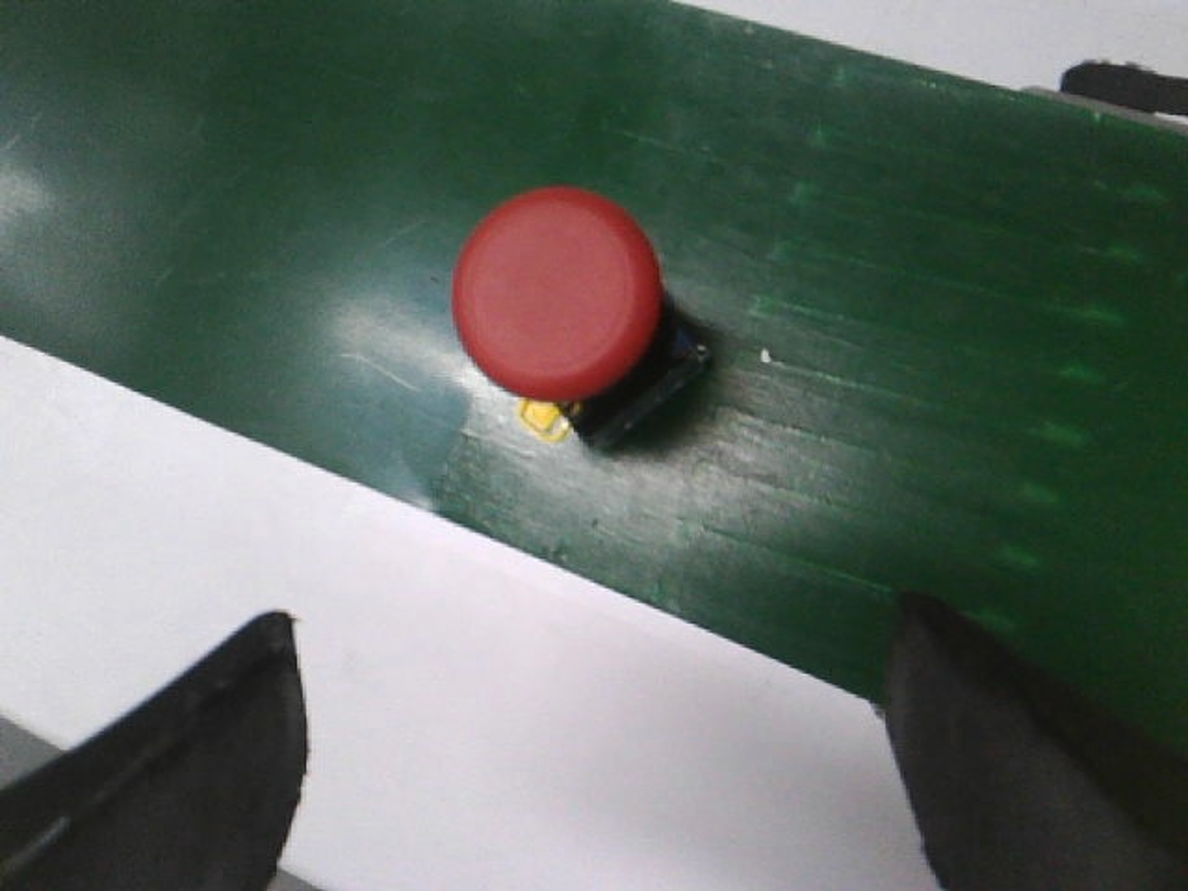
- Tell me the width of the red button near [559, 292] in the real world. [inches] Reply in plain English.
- To grasp the red button near [559, 292], the gripper must open about 1.5 inches.
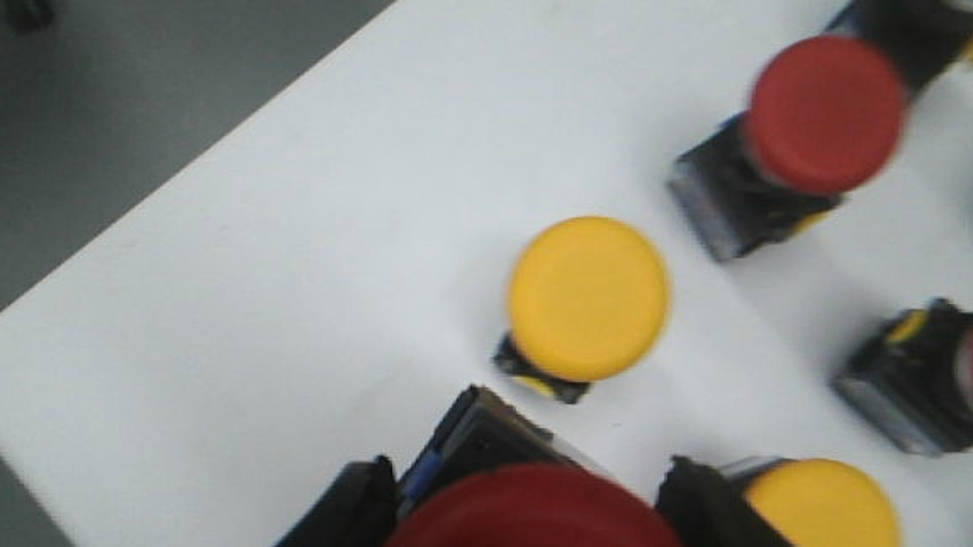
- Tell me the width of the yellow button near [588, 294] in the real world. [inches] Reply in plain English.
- To grasp the yellow button near [588, 294], the gripper must open about 1.4 inches.
